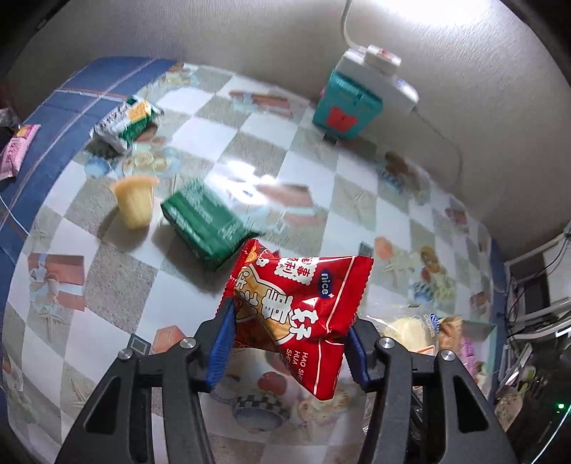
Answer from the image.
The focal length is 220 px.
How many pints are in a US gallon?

8 pints

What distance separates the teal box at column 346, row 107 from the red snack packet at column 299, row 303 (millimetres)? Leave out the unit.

266

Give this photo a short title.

Gripper Lifting a Red Packet

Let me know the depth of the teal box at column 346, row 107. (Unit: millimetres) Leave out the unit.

242

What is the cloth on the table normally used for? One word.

Covering

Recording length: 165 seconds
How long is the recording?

165 seconds

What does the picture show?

A black two-fingered gripper holds a shiny red packet above a table with a patterned cloth and several small items on it.

